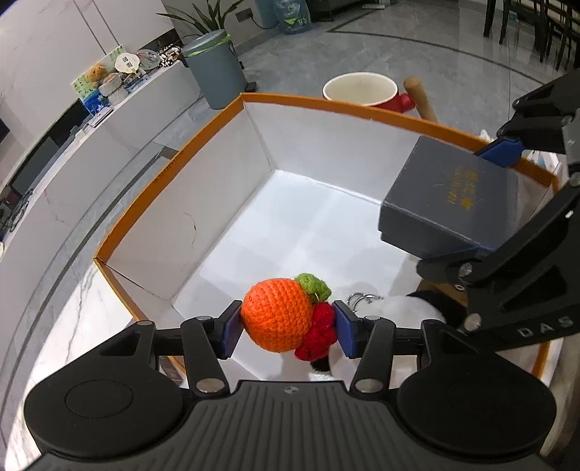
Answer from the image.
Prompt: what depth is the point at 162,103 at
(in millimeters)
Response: 1207

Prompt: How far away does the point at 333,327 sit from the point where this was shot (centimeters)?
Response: 12.6

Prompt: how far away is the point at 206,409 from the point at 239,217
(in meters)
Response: 0.264

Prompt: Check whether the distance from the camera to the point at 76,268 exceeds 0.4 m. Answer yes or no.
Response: yes

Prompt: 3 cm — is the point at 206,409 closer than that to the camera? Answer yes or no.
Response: no

